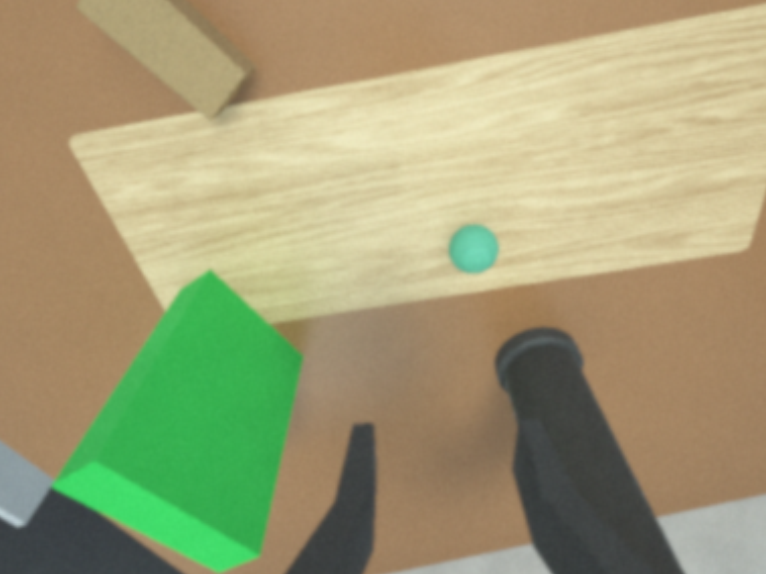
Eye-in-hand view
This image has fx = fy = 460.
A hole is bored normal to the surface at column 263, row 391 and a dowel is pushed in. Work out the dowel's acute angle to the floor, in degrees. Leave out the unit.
0

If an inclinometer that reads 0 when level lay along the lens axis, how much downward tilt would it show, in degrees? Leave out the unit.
56

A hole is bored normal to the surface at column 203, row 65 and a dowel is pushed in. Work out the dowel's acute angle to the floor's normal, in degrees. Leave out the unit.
0

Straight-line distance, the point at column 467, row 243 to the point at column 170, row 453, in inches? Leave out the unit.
10.2

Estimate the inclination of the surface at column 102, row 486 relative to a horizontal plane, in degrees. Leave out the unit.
0

